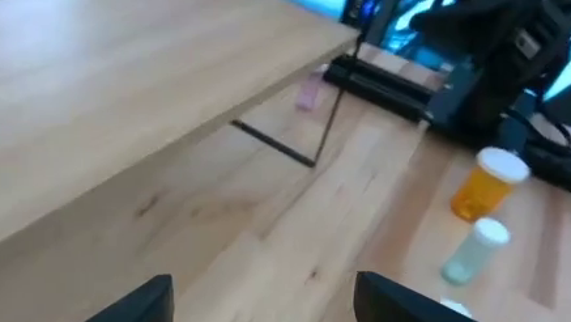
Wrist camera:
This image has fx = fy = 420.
How much more must the gripper move forward for its fingers to be level with the white cap located at (501, 162) in meters? No need to be exact. Answer in JSON.

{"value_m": 0.30}

Should the TCP slide left or right to align with the white cap located at (501, 162)? Answer in JSON.

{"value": "right"}

